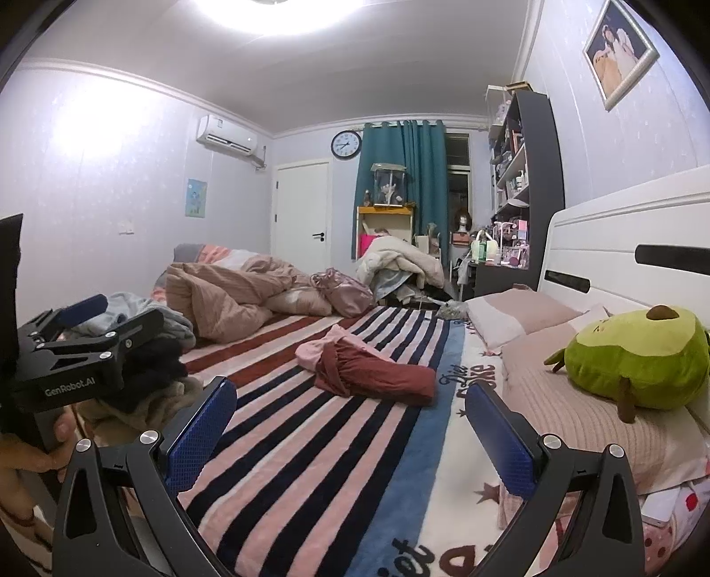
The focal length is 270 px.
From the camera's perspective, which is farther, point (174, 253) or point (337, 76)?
point (337, 76)

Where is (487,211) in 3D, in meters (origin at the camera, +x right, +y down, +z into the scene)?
(1.591, -1.034, 2.722)

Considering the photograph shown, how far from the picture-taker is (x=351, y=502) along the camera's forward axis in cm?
30.3

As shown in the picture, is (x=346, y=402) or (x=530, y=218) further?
(x=530, y=218)

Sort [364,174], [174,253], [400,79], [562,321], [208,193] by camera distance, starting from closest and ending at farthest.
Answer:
1. [562,321]
2. [174,253]
3. [400,79]
4. [208,193]
5. [364,174]

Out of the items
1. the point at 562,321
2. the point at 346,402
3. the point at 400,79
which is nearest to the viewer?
the point at 346,402

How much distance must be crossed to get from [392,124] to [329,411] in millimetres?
3373

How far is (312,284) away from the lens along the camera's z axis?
1358 millimetres

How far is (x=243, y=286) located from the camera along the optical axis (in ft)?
3.286

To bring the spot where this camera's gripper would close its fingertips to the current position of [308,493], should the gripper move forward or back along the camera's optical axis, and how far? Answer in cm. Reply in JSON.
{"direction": "forward", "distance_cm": 18.6}

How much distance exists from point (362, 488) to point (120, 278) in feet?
8.064

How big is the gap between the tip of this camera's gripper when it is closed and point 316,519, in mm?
285

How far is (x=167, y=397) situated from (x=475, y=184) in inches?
131.36

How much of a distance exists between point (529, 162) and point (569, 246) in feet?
2.132

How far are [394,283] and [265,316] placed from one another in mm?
1143

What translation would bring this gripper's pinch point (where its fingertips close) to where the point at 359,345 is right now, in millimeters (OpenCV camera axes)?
(25, 74, 566)

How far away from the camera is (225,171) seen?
2.765 metres

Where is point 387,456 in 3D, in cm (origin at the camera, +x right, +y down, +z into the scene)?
(6.5, 25.9, 40.5)

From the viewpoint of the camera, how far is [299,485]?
1.080ft

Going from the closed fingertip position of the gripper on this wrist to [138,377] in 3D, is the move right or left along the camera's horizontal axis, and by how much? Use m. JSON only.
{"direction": "left", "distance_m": 0.327}

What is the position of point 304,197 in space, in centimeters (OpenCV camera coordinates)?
(-60.2, -140.6, 346.5)

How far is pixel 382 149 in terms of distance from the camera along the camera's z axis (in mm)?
2911

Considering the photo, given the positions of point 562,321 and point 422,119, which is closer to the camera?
point 562,321

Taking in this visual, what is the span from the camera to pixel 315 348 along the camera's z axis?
0.744 m

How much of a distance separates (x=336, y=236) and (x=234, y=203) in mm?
1365

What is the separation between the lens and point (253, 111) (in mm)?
2675

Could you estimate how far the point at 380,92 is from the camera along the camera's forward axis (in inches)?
91.16
